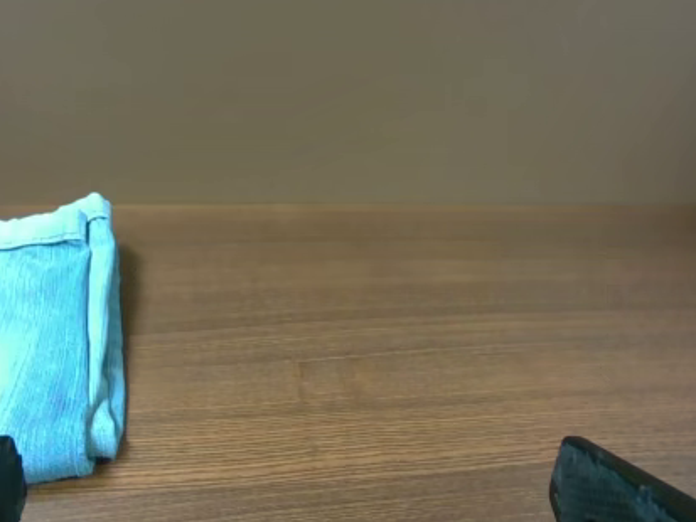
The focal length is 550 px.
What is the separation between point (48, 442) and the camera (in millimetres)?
265

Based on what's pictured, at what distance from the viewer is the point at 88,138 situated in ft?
1.689

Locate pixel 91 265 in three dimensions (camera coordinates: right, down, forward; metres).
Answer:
(-0.191, 0.003, 0.392)

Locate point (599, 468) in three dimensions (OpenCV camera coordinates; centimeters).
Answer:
(3.8, 3.1, 8.5)

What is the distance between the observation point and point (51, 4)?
0.447 metres

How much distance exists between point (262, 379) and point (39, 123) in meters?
0.343

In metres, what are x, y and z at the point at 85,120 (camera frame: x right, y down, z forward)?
(-0.253, -0.136, 0.505)

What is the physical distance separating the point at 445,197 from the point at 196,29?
0.336 meters

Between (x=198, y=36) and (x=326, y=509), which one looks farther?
(x=198, y=36)

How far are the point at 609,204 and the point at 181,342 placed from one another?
57.4 cm

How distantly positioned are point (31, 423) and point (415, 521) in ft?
0.682

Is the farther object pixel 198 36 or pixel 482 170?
pixel 482 170

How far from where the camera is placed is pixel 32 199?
1.735 ft

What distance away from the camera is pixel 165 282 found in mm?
449

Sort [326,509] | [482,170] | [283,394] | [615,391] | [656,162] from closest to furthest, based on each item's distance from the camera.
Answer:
[326,509], [283,394], [615,391], [482,170], [656,162]

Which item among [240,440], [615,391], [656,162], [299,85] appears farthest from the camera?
[656,162]

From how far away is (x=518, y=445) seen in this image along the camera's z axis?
340mm

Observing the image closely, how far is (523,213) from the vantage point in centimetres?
67.0

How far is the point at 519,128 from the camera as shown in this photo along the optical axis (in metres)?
0.643

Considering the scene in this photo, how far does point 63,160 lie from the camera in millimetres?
519

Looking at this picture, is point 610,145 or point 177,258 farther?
point 610,145

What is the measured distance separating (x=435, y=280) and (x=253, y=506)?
282mm

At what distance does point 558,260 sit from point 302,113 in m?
0.297
